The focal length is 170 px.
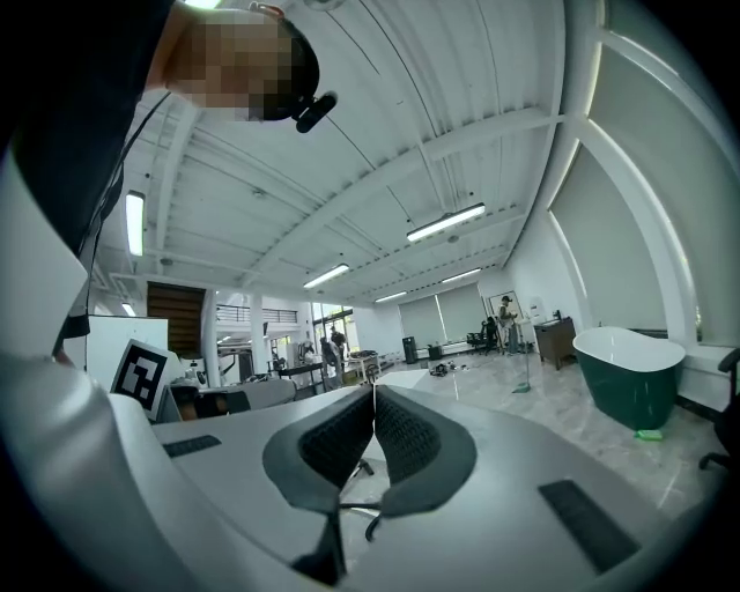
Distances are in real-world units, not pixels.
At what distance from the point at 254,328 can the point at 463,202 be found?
465.2 centimetres

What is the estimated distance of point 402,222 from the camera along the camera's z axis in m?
2.660

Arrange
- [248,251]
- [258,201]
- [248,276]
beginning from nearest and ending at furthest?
1. [258,201]
2. [248,251]
3. [248,276]

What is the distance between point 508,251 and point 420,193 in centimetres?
350.8

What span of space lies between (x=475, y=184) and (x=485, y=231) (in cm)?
168.0

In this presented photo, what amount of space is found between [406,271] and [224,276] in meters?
4.442

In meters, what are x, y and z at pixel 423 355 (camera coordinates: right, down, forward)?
(1.681, 1.824, 5.600)

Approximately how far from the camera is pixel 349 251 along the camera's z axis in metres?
3.248

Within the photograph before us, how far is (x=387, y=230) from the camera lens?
9.247ft

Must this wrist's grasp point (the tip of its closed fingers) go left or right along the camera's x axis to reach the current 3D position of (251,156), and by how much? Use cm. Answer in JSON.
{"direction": "left", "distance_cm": 114.7}

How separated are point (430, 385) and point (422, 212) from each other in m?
2.657

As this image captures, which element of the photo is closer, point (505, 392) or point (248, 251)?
point (505, 392)

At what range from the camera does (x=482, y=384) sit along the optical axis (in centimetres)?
266.5

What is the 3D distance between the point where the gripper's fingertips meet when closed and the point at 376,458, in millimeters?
1969

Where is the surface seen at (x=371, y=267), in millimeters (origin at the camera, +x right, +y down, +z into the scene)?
(-38, -744, 3855)

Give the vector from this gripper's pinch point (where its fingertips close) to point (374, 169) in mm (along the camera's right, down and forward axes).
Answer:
(14, -1507, 1560)

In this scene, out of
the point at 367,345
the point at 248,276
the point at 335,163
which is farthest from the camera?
the point at 367,345

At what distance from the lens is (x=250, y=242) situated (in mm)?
2335

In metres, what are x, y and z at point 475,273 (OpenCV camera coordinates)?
(3.125, -0.844, 4.879)

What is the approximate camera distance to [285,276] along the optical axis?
368.5cm

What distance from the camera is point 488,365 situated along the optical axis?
3.641 meters

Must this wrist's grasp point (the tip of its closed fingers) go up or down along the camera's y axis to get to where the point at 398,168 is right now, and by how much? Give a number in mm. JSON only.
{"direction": "up", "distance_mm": 1411}

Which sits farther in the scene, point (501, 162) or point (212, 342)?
point (212, 342)

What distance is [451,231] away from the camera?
3.011m

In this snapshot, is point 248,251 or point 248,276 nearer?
point 248,251

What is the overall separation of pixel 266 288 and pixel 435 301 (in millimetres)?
4819

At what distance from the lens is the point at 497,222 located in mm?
2596
